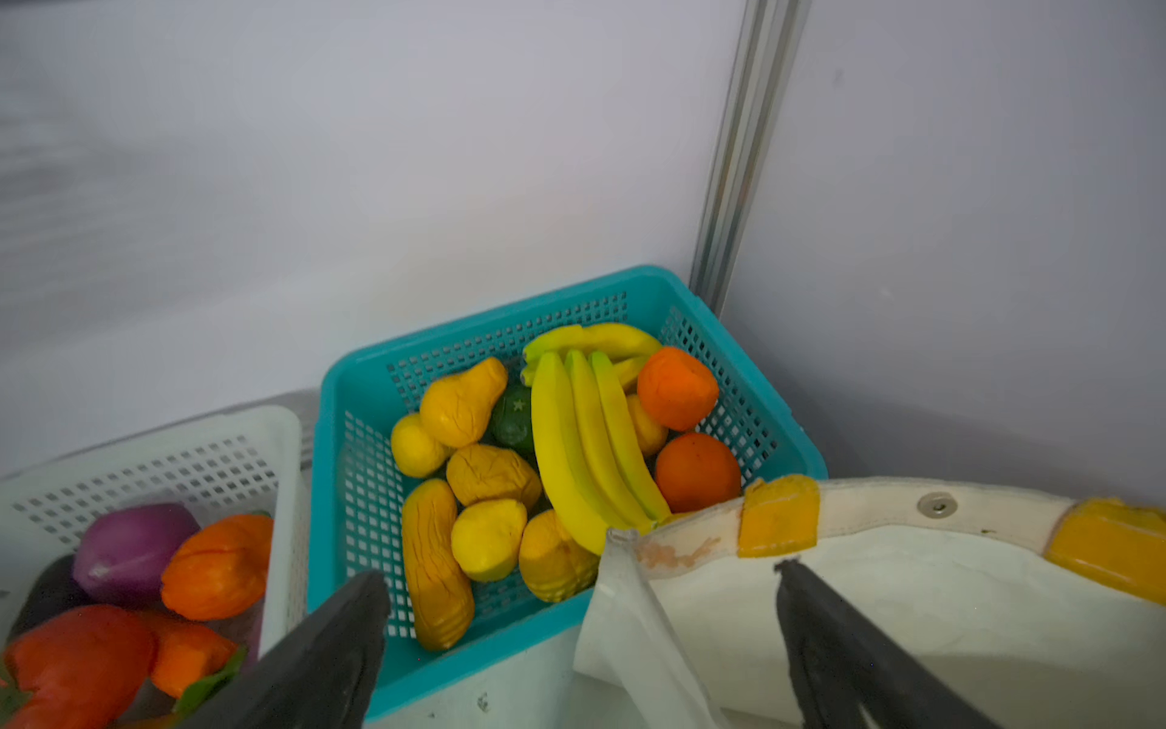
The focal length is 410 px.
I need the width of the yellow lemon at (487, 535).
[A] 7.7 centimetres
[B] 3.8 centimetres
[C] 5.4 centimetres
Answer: C
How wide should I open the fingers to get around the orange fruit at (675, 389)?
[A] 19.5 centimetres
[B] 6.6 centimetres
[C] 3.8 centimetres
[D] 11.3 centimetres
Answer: B
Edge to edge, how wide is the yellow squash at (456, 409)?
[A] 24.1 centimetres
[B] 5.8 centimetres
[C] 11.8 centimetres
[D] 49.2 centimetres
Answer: B
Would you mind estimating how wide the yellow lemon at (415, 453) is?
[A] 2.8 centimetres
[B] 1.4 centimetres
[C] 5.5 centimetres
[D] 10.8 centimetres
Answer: C
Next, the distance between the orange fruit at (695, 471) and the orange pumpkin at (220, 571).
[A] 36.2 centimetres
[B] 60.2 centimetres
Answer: A
